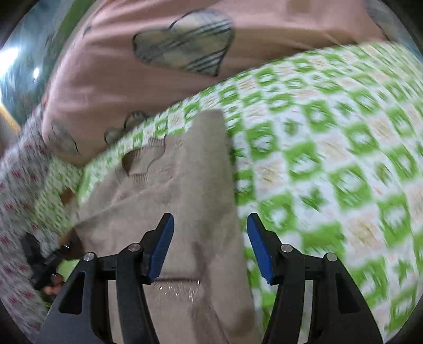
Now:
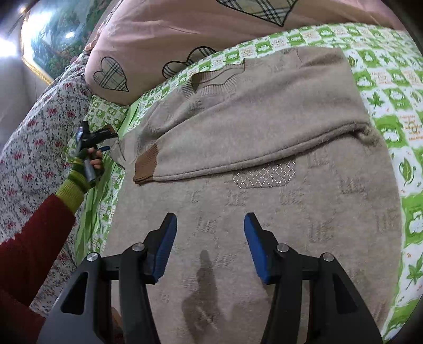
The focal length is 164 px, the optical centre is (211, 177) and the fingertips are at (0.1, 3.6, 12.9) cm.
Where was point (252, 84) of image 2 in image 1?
[168, 176]
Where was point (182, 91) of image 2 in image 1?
[116, 173]
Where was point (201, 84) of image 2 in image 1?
[132, 164]
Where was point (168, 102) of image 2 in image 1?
[104, 187]
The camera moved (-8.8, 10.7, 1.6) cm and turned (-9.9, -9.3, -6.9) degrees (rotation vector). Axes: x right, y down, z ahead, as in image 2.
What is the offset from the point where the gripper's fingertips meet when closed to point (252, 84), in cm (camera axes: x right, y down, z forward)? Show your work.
In image 1: (168, 176)
Lens distortion: too large to triangulate
Estimated depth ≈ 23.0 cm
Right of the camera ≈ 6.7 cm
Down from the camera ≈ -15.2 cm
Offset = (right, down, depth) − fingertips = (6.7, -15.2, 23.0) − (0.1, 3.6, 12.9) = (6.6, -18.8, 10.1) cm
If I closed now, would that point be between the fingertips? no
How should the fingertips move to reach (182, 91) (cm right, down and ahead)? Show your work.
In image 1: (116, 173)
Lens distortion: too large to triangulate
Estimated depth ≈ 28.7 cm
Right of the camera ≈ -5.7 cm
Down from the camera ≈ -16.9 cm
Offset = (right, down, depth) − fingertips = (-5.7, -16.9, 28.7) − (0.1, 3.6, 12.9) = (-5.8, -20.5, 15.8) cm
If I closed now, would that point be between the fingertips? no
